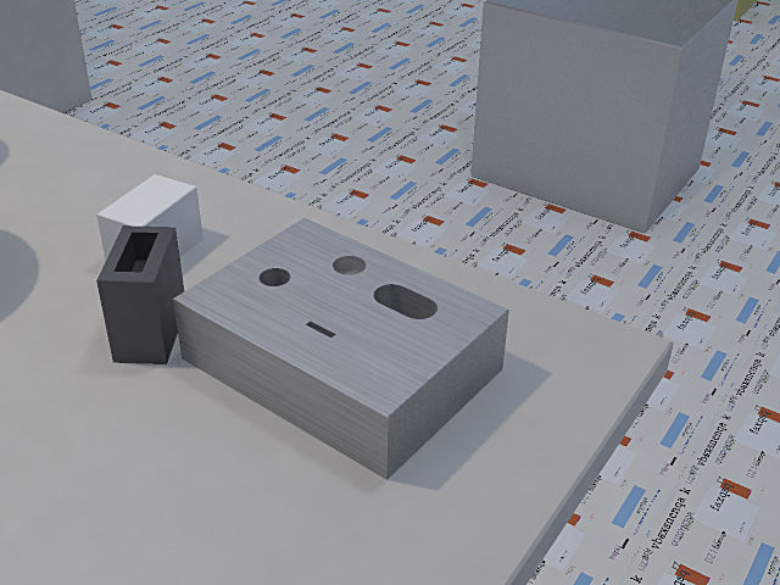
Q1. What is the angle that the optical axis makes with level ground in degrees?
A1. 37

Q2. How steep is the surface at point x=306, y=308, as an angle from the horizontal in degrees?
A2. 0

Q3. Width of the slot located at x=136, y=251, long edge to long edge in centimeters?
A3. 2

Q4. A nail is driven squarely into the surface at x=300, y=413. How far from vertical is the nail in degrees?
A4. 90

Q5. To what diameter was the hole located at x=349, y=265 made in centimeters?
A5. 2

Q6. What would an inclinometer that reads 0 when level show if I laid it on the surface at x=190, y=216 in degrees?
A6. 90

